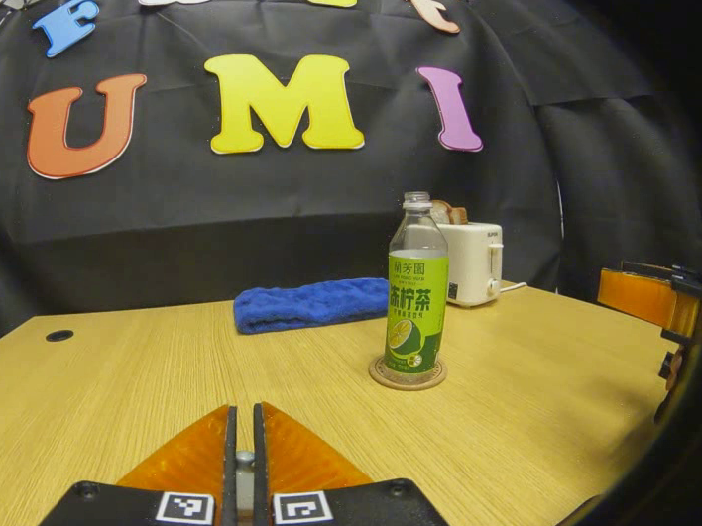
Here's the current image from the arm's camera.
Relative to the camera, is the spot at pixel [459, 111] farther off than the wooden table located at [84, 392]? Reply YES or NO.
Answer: YES
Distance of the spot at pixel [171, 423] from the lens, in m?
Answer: 0.200 m
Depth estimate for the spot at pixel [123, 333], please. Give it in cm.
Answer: 38.1 cm
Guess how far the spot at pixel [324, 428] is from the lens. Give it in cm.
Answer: 22.3 cm
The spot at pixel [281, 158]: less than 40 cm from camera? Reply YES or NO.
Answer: NO
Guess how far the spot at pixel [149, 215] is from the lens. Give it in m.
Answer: 0.497 m
